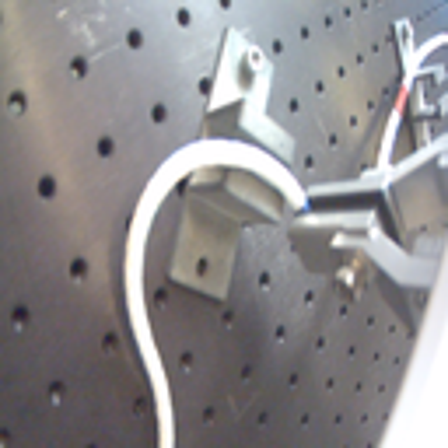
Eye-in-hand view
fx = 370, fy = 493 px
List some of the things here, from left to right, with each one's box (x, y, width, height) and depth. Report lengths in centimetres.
1. white cable: [122, 140, 186, 308], 12.2 cm
2. metal bracket: [168, 28, 126, 273], 14.6 cm
3. metal bolt: [245, 46, 21, 31], 16.4 cm
4. white cable: [378, 35, 70, 137], 22.9 cm
5. metal bracket: [392, 18, 56, 129], 26.3 cm

